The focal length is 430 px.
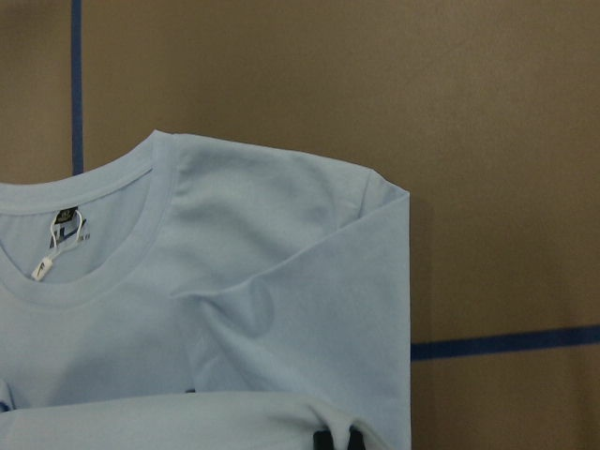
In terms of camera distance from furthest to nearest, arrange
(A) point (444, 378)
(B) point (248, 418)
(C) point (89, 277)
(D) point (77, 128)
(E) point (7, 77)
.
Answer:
(E) point (7, 77) → (D) point (77, 128) → (C) point (89, 277) → (A) point (444, 378) → (B) point (248, 418)

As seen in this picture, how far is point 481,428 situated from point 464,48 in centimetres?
23.5

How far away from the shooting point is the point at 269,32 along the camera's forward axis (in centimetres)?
32.0

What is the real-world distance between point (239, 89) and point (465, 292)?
20.9cm

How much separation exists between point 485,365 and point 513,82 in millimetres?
175

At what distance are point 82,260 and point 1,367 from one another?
0.332 ft

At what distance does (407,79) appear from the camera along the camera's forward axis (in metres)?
0.29

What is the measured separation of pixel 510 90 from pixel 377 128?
0.09 m

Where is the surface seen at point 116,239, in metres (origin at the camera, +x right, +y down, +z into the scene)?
(-0.136, 0.012, 0.321)

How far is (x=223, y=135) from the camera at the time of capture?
0.32m

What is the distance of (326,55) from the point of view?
306mm

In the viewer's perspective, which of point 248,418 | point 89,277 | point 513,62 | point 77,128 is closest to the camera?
point 248,418

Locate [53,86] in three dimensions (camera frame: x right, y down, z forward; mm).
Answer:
(-206, -114, 361)

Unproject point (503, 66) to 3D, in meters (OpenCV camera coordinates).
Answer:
(0.130, -0.101, 0.277)

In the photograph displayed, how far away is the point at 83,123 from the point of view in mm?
347

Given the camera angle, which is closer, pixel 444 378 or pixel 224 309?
pixel 444 378

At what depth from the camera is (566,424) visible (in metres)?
0.23

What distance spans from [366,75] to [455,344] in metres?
0.18

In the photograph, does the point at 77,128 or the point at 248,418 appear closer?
the point at 248,418

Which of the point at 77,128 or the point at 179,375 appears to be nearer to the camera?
the point at 179,375

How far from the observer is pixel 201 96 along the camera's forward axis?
0.33 meters

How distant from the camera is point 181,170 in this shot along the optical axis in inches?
12.47

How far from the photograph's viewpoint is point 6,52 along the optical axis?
14.97 inches
